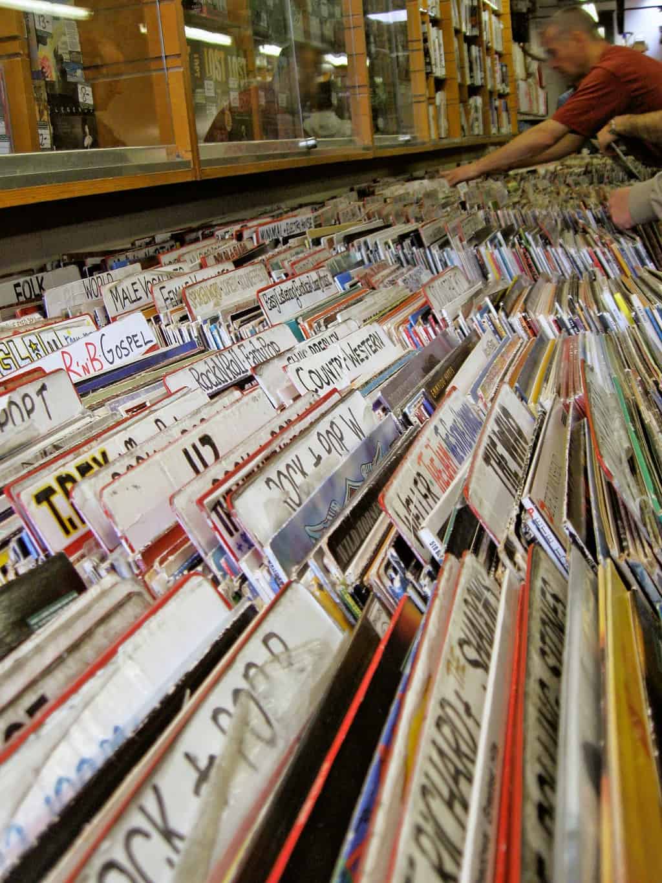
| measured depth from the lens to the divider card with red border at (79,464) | 5 ft |
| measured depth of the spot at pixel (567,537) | 5 ft |
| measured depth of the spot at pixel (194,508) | 5 ft |
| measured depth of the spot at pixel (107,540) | 5 ft |
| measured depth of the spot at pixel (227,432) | 6 ft |
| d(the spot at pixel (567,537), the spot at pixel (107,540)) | 2 ft |
